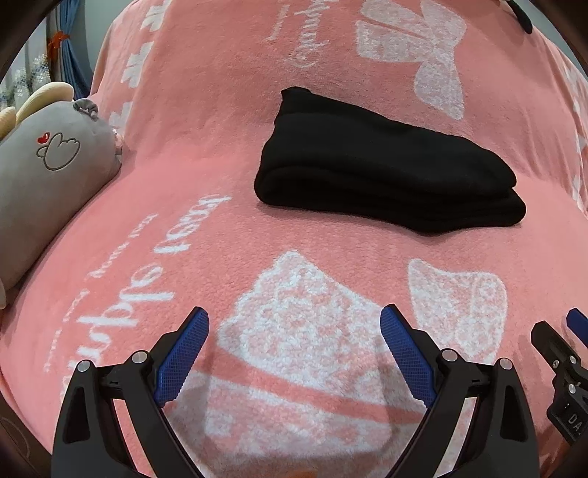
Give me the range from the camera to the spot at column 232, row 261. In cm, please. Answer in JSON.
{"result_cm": 16}
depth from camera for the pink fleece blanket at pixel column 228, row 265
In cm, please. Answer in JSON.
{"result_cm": 16}
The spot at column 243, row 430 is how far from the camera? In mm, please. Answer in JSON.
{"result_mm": 84}
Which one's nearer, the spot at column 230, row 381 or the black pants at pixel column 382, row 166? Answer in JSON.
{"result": "spot at column 230, row 381"}
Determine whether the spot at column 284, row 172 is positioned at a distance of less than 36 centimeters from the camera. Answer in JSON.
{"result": true}
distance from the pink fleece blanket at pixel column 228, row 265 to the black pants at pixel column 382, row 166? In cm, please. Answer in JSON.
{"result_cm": 15}
